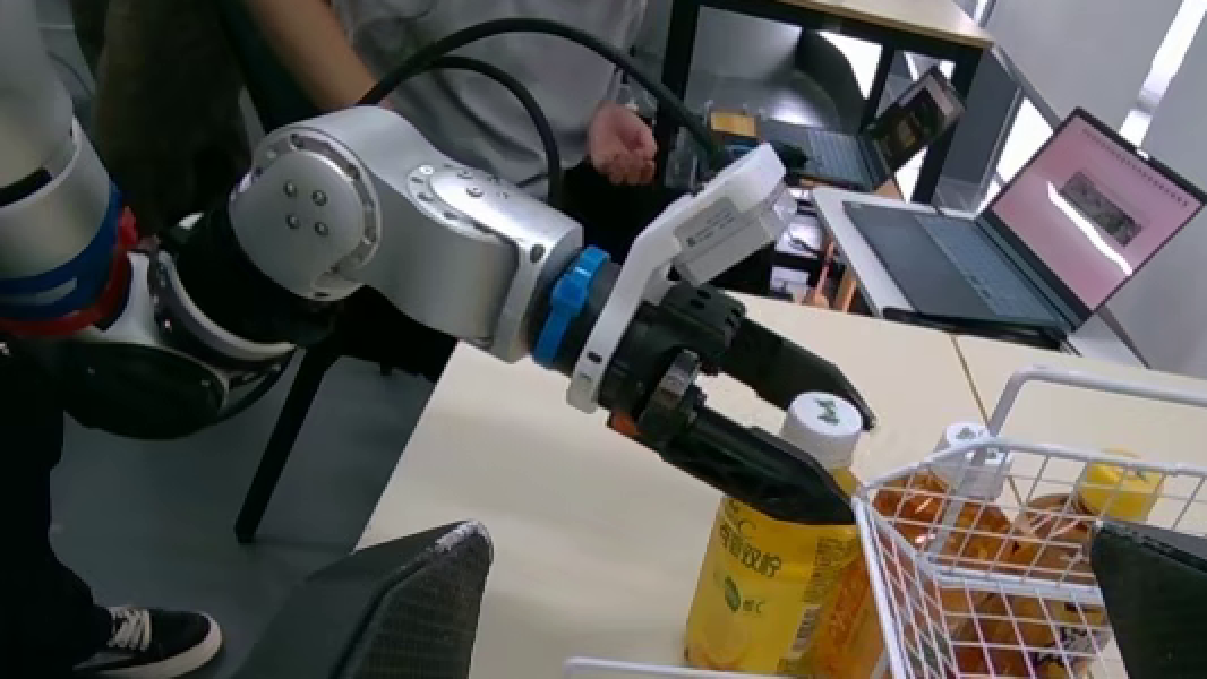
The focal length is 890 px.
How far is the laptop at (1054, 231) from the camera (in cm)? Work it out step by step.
True span ≈ 35.5 cm
Edge pixels: (904, 295), (1180, 179)
Apparent span = √((1180 − 904)² + (295 − 179)²) = 299 px
Depth = focal length × true span / apparent span = 890 × 35.5 / 299 = 105.7 cm
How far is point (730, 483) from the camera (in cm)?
31.7
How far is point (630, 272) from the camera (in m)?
0.307
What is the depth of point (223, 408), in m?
0.385
